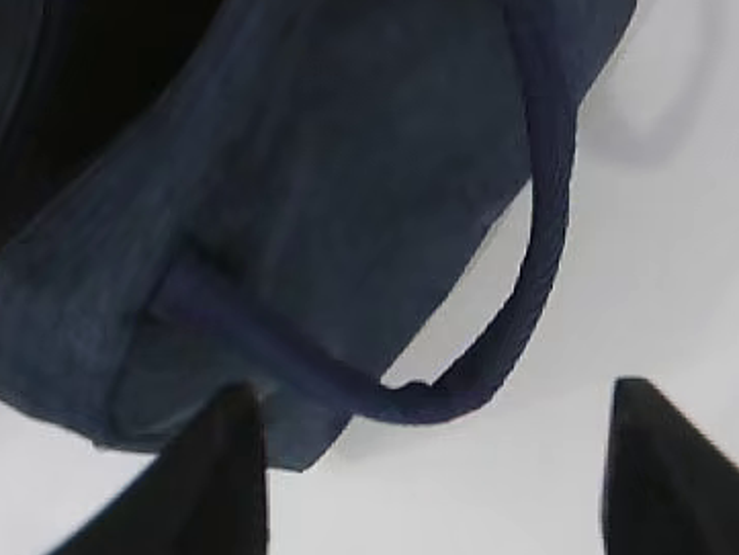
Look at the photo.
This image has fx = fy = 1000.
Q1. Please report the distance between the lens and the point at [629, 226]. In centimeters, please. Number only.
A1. 40.9

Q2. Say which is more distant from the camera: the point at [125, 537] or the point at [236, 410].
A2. point at [236, 410]

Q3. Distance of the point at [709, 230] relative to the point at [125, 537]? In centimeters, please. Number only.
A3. 35.5

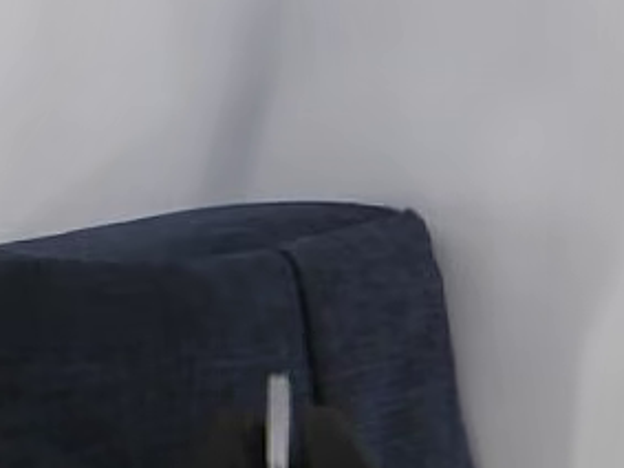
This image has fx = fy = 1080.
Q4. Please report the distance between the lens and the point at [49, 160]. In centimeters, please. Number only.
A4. 35.4

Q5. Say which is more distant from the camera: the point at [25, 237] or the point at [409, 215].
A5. point at [25, 237]

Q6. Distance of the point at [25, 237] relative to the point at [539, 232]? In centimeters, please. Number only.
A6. 17.9

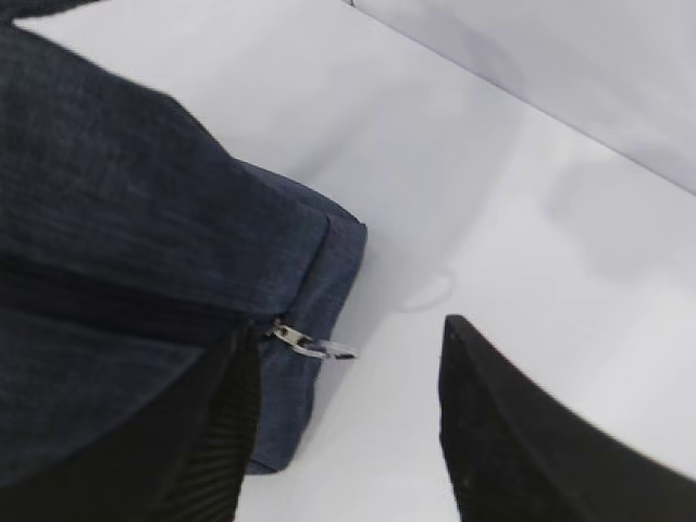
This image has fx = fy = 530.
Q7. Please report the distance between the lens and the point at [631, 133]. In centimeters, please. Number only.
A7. 26.3

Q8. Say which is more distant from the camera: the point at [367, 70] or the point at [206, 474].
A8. point at [367, 70]

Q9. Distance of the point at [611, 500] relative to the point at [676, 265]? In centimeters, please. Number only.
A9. 23.6

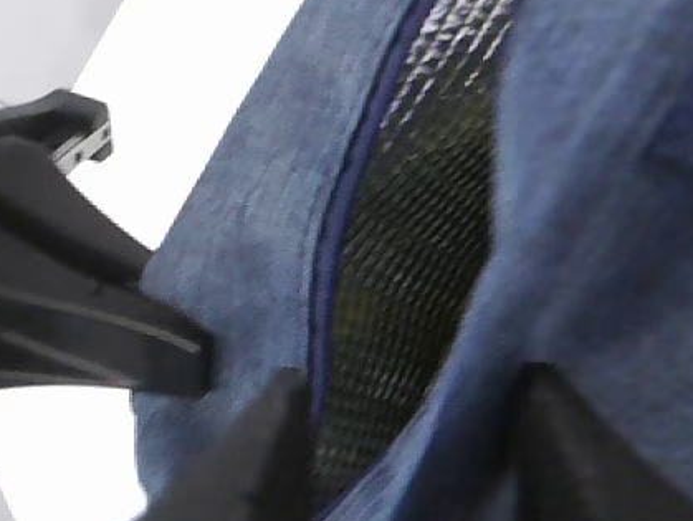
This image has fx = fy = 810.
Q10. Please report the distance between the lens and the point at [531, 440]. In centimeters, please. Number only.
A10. 10.1

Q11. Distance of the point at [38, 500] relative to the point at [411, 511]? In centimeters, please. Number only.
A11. 51.4

